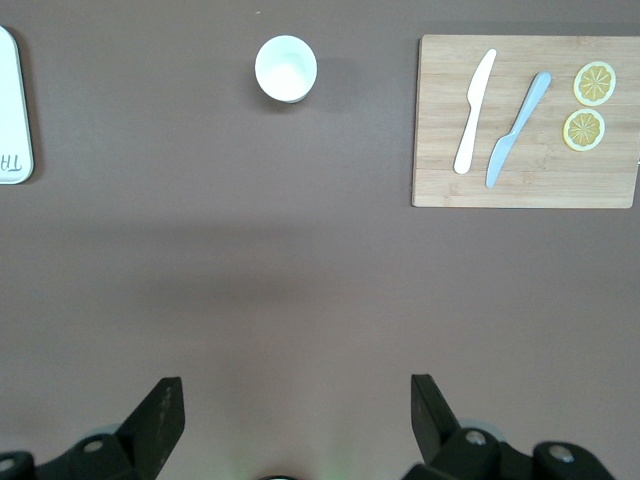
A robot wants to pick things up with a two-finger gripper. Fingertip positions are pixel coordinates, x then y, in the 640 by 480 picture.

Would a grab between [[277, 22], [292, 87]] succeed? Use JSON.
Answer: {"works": false, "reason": "slips"}

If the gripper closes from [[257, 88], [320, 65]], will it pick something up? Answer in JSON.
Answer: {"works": true}

